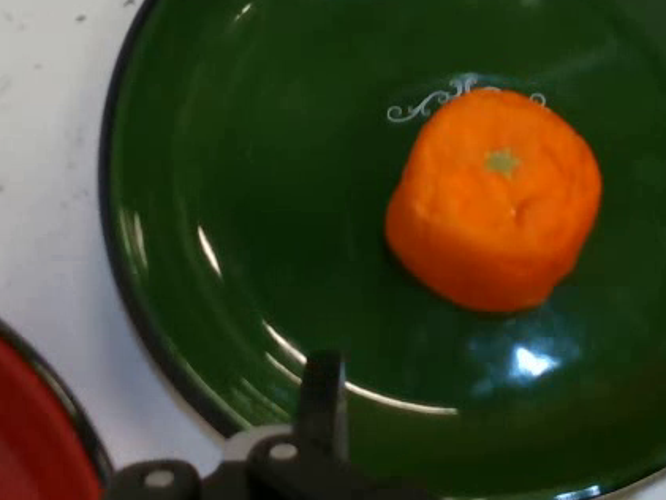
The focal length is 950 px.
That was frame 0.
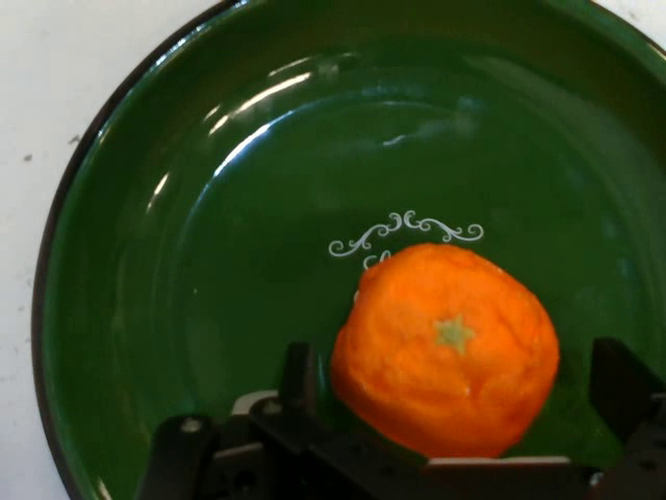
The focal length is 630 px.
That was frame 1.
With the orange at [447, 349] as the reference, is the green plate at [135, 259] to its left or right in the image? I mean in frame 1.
left

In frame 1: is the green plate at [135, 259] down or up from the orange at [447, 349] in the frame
up

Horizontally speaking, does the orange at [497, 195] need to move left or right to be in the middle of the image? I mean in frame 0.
left

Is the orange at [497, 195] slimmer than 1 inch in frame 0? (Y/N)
N

